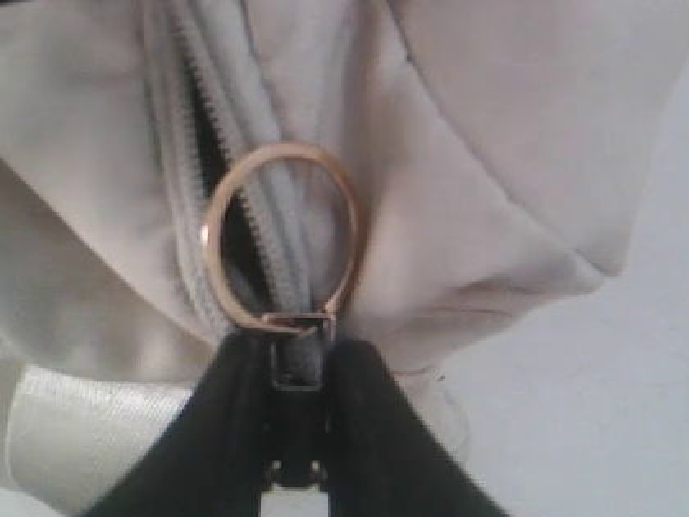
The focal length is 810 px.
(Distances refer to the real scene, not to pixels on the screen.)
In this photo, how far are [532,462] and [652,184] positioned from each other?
100 mm

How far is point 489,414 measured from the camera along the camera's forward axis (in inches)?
11.14

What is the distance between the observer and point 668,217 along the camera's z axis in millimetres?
264

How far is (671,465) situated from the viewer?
27.5 cm

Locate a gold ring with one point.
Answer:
[278,233]

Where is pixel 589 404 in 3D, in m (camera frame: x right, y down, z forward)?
(0.080, 0.047, 0.277)

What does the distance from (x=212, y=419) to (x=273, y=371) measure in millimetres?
20

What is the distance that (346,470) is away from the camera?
98 millimetres

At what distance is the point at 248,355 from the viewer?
0.110 meters

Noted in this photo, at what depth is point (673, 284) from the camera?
0.874ft

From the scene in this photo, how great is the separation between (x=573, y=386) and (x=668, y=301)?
0.041 metres

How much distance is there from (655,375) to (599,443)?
0.029 meters

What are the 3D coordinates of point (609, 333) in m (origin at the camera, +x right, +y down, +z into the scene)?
(0.086, 0.024, 0.272)

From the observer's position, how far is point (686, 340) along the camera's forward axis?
0.268m

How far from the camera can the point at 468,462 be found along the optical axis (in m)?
0.285
